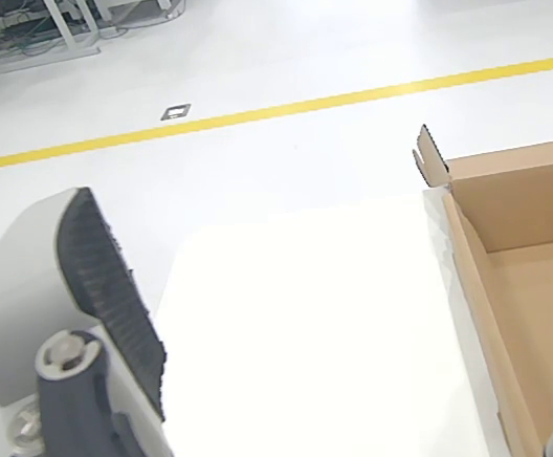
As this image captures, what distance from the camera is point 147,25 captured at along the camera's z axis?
11.213 feet

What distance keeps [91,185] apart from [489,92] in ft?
5.208

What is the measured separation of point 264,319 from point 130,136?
2.044 meters

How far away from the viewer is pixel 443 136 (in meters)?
1.690

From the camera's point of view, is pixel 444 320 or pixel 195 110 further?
pixel 195 110

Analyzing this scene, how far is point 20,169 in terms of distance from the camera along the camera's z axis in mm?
2330

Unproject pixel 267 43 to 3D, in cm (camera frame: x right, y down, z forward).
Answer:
(-4.8, -99.6, 270.6)

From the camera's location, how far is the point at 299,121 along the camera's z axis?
2016 millimetres

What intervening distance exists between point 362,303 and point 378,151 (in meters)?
1.416

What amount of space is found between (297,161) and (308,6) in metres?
1.584

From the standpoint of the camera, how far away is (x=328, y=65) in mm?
2322

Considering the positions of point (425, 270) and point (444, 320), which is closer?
point (444, 320)

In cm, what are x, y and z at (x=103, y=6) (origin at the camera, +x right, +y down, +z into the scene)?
(-116.4, -149.2, 348.8)

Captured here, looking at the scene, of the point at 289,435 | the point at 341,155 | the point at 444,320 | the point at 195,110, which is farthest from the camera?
the point at 195,110

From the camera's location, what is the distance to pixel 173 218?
175.5 cm

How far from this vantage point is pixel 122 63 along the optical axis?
3.010 metres

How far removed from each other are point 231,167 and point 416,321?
5.175 ft

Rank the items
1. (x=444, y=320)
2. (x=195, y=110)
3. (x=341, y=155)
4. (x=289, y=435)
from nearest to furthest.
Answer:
(x=289, y=435), (x=444, y=320), (x=341, y=155), (x=195, y=110)

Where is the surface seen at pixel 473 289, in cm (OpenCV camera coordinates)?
(11.6, 3.6, 28.3)

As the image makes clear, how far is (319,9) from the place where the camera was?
2864mm

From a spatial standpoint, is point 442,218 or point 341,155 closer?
point 442,218

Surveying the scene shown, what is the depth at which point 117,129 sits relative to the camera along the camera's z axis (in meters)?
2.376

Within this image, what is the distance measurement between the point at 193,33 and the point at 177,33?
0.130 metres
